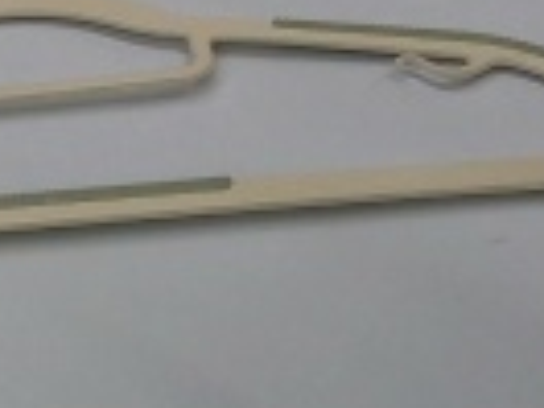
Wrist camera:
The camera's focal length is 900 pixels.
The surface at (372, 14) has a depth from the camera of 0.33 metres.
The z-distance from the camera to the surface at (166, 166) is 0.28 metres.
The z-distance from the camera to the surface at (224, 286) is 0.25 metres.
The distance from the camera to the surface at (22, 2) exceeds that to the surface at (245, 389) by 0.10 metres.
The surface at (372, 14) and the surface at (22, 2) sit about 0.13 metres from each other.
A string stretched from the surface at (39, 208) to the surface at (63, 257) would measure 0.02 metres.
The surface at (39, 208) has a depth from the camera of 0.26 metres.
